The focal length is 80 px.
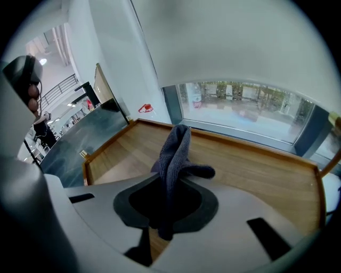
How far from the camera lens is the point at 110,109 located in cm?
28.0

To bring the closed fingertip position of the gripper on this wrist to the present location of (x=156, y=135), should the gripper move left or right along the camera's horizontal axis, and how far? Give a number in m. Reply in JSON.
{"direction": "left", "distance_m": 0.038}

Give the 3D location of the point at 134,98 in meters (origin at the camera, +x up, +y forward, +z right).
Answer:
(0.174, 0.347, -0.175)

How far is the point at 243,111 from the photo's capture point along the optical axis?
21.19 inches

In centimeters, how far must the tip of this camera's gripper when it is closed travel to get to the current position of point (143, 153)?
11.5

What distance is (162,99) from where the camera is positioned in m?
0.488

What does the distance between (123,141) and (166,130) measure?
15.9cm

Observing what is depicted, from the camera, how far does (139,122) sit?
1.107 feet

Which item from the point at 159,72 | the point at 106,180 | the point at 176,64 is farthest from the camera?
the point at 159,72

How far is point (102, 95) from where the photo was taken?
1.430 feet

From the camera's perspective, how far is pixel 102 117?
260 mm

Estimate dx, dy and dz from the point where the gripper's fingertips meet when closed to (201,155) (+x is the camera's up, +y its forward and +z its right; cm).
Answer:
(0.8, 5.5, 7.4)

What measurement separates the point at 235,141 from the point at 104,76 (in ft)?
1.844

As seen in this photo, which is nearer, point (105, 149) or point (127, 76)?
point (105, 149)

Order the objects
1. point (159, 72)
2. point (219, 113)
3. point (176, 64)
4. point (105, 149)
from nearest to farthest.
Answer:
point (105, 149)
point (176, 64)
point (159, 72)
point (219, 113)

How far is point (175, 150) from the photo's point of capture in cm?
10.5

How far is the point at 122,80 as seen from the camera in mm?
281

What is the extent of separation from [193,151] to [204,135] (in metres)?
0.050

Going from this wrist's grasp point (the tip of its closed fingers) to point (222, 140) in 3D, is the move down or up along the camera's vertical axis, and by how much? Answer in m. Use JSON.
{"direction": "up", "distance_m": 0.038}

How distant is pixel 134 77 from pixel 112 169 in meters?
0.391

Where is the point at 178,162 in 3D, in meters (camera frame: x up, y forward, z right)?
(-0.034, 0.092, 0.010)

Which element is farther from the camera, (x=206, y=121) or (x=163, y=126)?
(x=206, y=121)

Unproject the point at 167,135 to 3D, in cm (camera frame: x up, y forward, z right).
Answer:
(-0.5, 23.5, -0.8)

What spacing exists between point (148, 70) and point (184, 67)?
208mm

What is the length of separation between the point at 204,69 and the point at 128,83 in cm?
32.3

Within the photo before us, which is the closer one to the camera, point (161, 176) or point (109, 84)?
point (161, 176)

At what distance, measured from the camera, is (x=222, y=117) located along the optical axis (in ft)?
2.069
